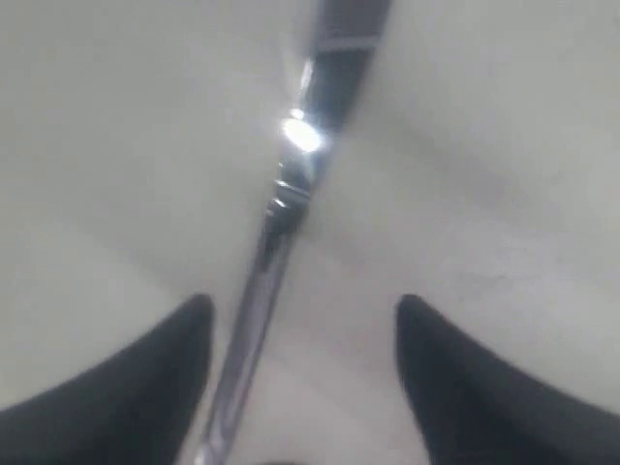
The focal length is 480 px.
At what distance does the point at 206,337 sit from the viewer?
4.29 inches

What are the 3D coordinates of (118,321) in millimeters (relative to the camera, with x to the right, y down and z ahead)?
(-68, 40, 172)

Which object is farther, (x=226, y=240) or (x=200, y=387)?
(x=226, y=240)

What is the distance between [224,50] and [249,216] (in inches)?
2.02

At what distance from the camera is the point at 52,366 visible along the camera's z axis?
0.182 m

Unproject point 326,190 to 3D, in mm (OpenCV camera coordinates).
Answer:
(6, -7, 150)

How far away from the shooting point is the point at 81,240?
16.5cm

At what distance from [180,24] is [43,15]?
42 millimetres

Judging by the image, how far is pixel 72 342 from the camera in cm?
17.8

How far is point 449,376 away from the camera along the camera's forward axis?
0.080m

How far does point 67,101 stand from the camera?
0.150 meters

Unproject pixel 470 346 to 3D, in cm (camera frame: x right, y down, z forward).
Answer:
(2.9, 2.5, 8.7)

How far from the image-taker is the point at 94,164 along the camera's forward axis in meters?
0.156

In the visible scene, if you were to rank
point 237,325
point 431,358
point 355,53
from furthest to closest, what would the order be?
point 237,325 > point 355,53 > point 431,358

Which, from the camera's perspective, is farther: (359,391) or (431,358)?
(359,391)

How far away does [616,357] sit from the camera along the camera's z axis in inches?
6.07

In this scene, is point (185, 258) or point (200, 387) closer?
point (200, 387)

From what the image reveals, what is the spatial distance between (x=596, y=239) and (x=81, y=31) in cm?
16.5

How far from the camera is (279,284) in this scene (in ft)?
0.528

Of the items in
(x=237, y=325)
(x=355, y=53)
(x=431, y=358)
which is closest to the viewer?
(x=431, y=358)

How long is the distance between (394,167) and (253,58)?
5.3 cm

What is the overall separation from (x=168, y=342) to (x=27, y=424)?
0.097 feet

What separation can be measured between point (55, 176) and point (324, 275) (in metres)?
0.094
